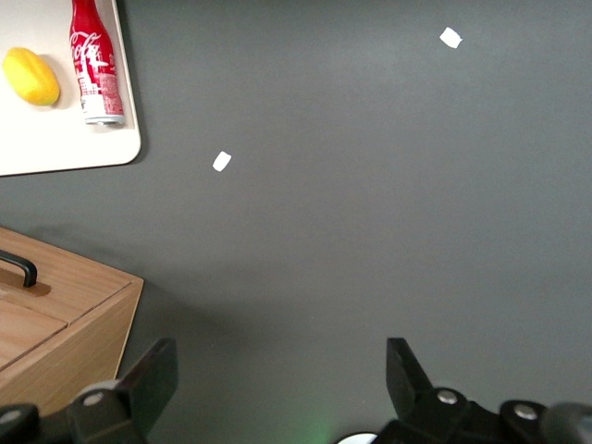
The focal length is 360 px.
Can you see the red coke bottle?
yes

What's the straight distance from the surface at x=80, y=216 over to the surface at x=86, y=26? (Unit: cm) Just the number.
28.1

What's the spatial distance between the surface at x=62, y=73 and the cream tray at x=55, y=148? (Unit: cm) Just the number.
11.3

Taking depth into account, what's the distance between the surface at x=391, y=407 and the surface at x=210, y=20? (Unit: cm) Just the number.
69.0

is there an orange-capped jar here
no

